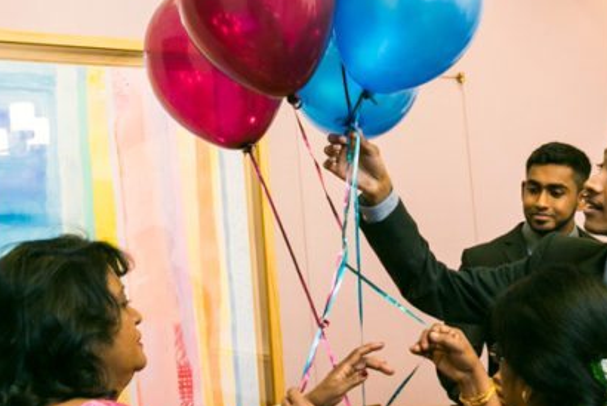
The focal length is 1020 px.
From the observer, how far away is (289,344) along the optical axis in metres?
3.32

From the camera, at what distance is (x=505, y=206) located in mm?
3982

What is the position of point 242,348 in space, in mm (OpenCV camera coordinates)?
(-186, 444, 3133)

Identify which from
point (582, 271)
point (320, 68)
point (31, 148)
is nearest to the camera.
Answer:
point (582, 271)

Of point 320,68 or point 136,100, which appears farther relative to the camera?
point 136,100

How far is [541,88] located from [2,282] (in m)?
3.06

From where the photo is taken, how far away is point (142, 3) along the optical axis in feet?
10.5

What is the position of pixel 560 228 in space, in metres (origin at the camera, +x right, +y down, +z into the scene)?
(0.86, 0.09, 3.37)

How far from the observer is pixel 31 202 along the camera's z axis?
2868 millimetres

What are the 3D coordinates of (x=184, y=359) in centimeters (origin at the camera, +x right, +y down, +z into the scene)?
(-35, 46, 303)

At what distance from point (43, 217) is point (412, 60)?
5.01ft

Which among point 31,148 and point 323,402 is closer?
point 323,402

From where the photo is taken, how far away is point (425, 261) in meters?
2.05

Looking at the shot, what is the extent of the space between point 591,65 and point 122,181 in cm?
230

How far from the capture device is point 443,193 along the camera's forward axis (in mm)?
3813

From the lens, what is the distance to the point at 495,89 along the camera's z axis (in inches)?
158

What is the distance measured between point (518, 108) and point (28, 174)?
2055 mm

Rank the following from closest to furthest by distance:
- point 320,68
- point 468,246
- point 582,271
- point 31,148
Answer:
point 582,271 → point 320,68 → point 31,148 → point 468,246

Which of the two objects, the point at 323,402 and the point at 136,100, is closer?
the point at 323,402

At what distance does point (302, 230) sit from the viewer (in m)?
3.43

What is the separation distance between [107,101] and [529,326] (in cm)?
192

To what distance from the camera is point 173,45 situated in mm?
1877

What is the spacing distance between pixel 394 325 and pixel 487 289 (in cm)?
148
